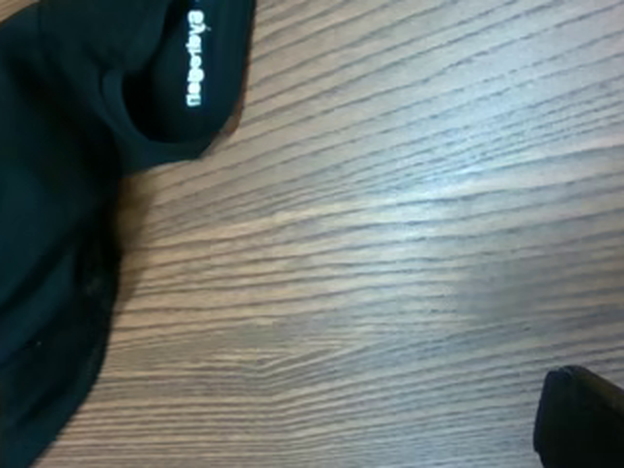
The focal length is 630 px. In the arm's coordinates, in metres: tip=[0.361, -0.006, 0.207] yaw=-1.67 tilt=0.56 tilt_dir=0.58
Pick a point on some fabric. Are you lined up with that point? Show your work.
Fabric: pixel (85, 95)
Where the gripper would land: (436, 242)
Gap right in the picture ≈ -0.189 m
Gap up in the picture ≈ 0.075 m
Picture right, in the arm's axes = (cos(yaw), sin(yaw)) = (cos(-1.67), sin(-1.67)) = (-0.099, -0.995)
Picture up, in the arm's axes = (-sin(yaw), cos(yaw)) = (0.995, -0.099)
Move = gap right × picture right + gap up × picture up = -0.189 × (-0.099, -0.995) + 0.075 × (0.995, -0.099) = (0.093, 0.181) m
Goal = tip + move = (0.361, -0.006) + (0.093, 0.181) = (0.454, 0.175) m
Distance to move = √(0.093² + 0.181²) = 0.203 m
Lined up (within 0.02 m)? 0.203 ≥ 0.02, so no
